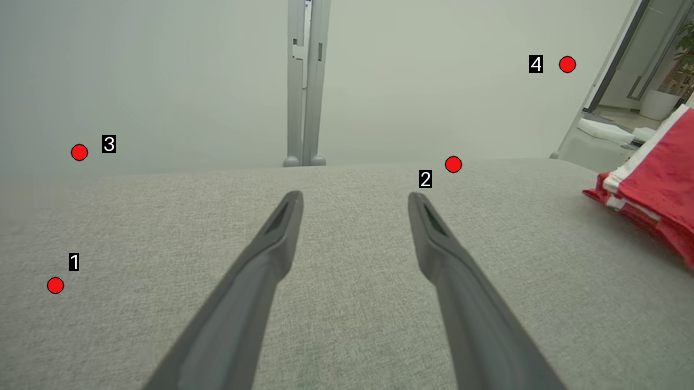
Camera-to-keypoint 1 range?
16.4 centimetres.
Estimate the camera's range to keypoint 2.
43.0 centimetres.
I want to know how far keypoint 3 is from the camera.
50.5 centimetres.
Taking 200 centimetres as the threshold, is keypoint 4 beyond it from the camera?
Nope.
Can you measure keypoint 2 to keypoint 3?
71.4 centimetres.
